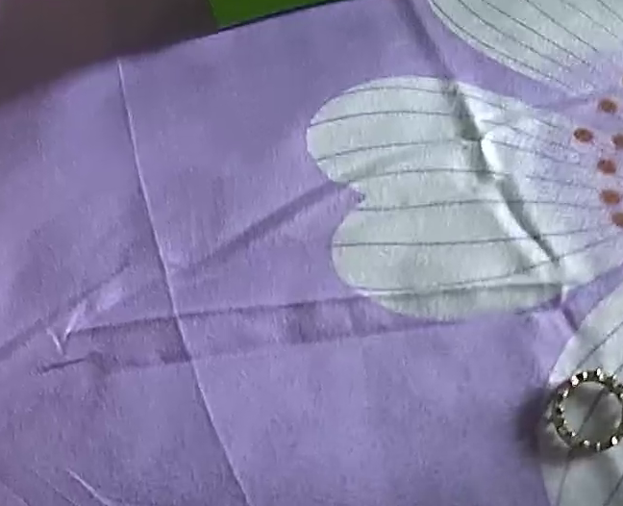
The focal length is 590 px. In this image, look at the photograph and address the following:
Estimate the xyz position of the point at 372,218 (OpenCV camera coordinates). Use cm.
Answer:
(1.8, -1.0, 17.4)

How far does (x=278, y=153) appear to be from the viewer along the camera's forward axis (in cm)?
19.0

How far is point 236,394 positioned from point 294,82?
0.357 ft

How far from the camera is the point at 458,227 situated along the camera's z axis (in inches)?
6.60

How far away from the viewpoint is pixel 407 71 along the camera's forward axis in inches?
7.79

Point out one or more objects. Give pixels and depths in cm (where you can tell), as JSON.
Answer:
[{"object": "purple flowered cloth", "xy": [160, 350], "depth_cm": 16.7}, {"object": "small sparkly ring", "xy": [588, 413]}]

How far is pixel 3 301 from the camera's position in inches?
7.38

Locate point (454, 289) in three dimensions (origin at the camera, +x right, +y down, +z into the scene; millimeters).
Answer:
(39, 10, 159)

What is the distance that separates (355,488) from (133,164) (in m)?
0.131

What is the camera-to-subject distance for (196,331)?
0.549 feet

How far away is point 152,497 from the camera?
0.488 feet

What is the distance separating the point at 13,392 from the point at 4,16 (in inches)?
8.37

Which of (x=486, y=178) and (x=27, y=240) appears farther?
(x=27, y=240)

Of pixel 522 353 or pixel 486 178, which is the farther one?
pixel 486 178

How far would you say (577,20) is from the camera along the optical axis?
0.660 feet

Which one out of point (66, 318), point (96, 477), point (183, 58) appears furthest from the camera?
point (183, 58)

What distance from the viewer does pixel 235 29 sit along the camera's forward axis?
223 mm
